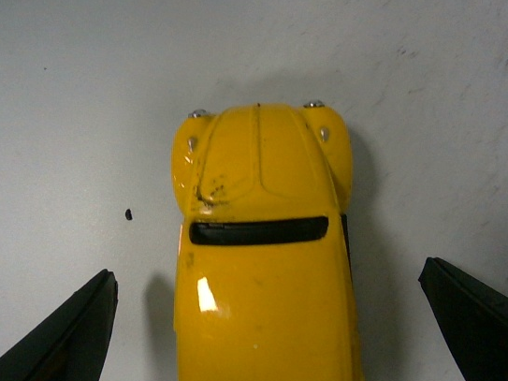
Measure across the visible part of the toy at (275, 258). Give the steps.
Real size ≈ 3.9 cm
Edges: (177, 263), (348, 255)
Size in pixels = √((348 − 177)² + (263 − 255)²) = 171 px
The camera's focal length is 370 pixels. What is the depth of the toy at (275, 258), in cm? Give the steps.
Distance from the camera = focal length × real size ÷ size in pixels = 370 × 3.9 ÷ 171 = 8.4 cm
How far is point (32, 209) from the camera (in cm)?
12.7
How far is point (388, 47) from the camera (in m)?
0.12
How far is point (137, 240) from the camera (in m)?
0.12
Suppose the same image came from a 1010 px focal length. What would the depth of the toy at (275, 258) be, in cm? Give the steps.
Distance from the camera = focal length × real size ÷ size in pixels = 1010 × 3.9 ÷ 171 = 23.0 cm
